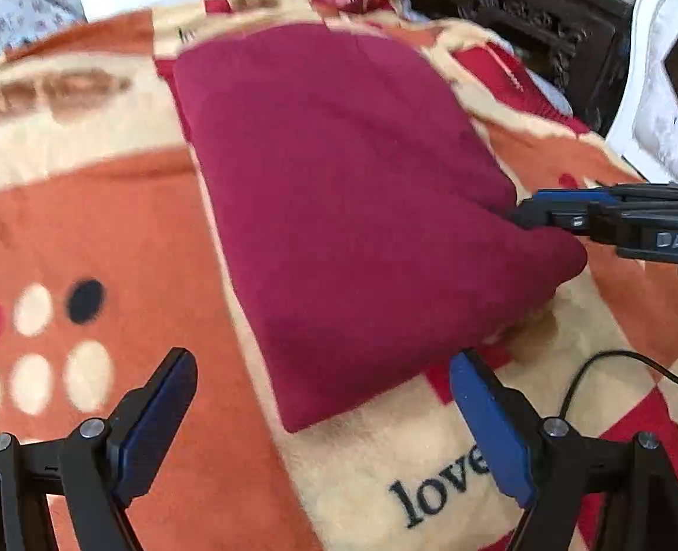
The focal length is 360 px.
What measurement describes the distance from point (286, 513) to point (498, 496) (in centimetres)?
10.2

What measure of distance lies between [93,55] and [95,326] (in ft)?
1.265

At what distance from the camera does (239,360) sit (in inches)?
6.96

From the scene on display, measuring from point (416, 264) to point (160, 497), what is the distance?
0.159 meters

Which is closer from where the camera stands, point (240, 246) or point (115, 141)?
point (240, 246)

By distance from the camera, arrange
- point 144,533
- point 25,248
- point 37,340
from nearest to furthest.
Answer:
point 144,533, point 37,340, point 25,248

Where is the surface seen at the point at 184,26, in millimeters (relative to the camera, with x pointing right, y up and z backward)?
(-221, 358, -396)

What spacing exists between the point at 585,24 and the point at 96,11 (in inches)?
47.92

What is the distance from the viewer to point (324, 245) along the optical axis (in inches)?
6.22

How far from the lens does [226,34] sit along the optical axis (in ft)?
1.311

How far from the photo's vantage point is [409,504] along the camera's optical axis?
140mm

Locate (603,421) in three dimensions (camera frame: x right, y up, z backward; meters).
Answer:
(0.164, -0.094, -0.167)

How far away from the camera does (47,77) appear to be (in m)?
0.255

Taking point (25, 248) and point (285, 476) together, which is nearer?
point (285, 476)

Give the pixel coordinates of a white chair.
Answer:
(655,53)

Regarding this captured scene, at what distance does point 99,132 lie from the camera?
0.730ft

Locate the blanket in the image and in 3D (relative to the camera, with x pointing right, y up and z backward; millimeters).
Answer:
(103, 221), at (-162, 35, -209)

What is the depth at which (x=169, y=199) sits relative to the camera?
22.8 centimetres

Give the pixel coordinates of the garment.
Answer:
(355, 210)

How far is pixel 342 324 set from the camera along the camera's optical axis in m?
0.145
